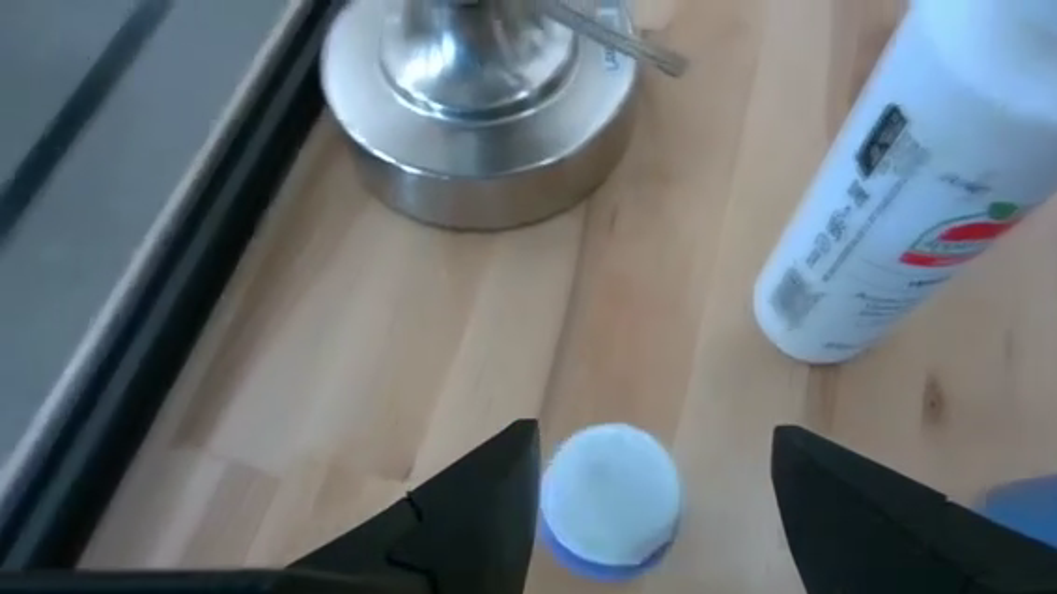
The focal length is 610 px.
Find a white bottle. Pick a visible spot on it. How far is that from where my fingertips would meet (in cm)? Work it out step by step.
Where the fingertips would meet: pixel (659, 447), depth ~ 11.0 cm
White bottle: pixel (953, 169), depth ~ 12.2 cm
Ahead = object depth - fingertip depth = 12.2 - 11.0 = 1.2 cm
Right of the fingertips ~ 6.1 cm
Down from the fingertips ~ -5.4 cm
Total distance = sqrt(ahead**2 + right**2 + down**2) = sqrt(1.2**2 + 6.1**2 + (-5.4)**2) = 8.2 cm
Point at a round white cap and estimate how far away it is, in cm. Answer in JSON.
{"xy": [611, 494], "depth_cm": 11.6}
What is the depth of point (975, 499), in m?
0.213
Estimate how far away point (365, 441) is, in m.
0.216
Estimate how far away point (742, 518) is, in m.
0.210
